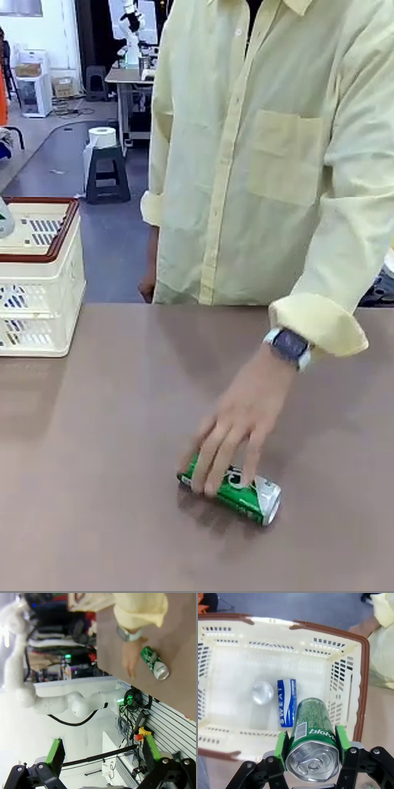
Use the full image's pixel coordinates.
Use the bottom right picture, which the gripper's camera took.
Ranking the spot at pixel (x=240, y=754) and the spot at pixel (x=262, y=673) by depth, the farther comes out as the spot at pixel (x=262, y=673).
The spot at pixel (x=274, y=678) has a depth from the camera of seventeen inches.
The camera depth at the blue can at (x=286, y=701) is fifteen inches.
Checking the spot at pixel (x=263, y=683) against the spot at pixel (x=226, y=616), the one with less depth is the spot at pixel (x=226, y=616).
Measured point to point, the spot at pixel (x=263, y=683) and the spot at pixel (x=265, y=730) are five inches apart.
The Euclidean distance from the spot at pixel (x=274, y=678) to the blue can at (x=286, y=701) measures three inches.
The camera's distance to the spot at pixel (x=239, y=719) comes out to sixteen inches.
